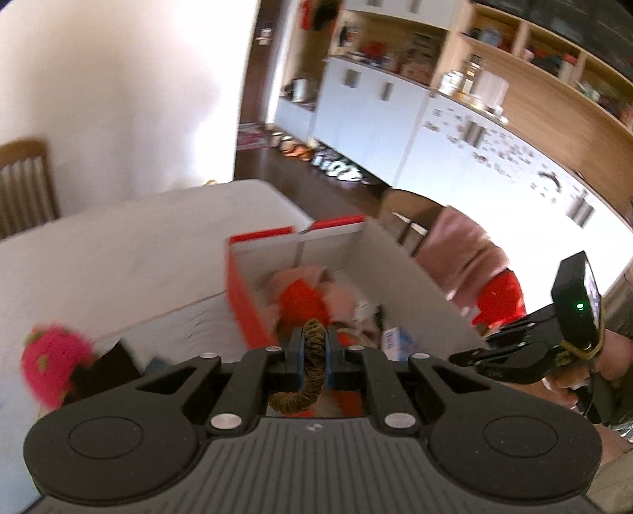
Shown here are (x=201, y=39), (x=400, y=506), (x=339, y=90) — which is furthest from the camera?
(x=339, y=90)

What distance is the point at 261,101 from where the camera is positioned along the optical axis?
286.3cm

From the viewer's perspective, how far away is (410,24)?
1.575 meters

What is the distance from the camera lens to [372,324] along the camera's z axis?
1.242ft

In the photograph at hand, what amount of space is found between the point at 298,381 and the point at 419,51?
8.205ft

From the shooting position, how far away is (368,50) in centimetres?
208.0

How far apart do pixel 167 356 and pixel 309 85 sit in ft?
9.581

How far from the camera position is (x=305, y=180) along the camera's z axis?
7.577ft

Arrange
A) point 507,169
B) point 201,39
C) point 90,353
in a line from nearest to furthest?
point 90,353 → point 201,39 → point 507,169

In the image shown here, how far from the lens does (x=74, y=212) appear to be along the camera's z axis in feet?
3.091

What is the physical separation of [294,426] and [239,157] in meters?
2.596

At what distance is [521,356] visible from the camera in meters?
0.211

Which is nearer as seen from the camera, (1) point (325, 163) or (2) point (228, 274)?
(2) point (228, 274)

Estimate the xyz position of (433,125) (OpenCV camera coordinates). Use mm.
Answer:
(786, -896, 1681)

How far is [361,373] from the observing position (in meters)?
0.092

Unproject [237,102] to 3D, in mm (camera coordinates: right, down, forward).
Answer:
(-342, -719, 1159)

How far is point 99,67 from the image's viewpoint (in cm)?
66.6

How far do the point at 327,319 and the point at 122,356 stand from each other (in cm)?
23.2

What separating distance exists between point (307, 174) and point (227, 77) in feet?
4.514

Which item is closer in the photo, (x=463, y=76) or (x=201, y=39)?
(x=201, y=39)

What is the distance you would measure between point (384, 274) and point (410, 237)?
0.523 metres

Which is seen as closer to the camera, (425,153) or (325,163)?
(425,153)

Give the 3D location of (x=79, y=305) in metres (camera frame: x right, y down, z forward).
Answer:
(-0.330, 0.061, 0.319)
